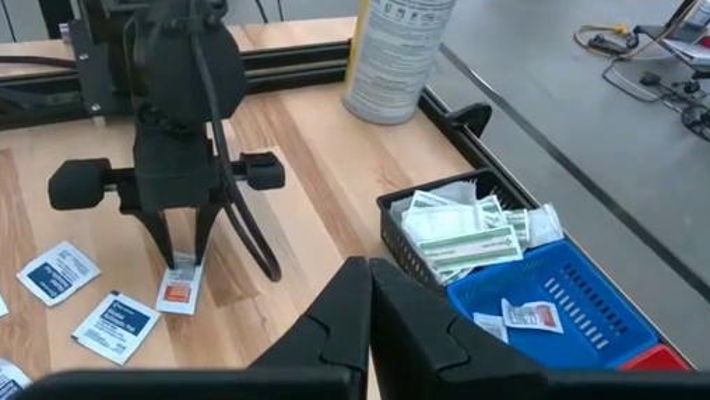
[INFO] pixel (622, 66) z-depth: 295 cm.
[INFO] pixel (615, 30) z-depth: 320 cm.
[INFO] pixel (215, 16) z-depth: 27 cm.
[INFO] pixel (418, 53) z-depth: 55 cm.
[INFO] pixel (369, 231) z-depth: 49 cm.
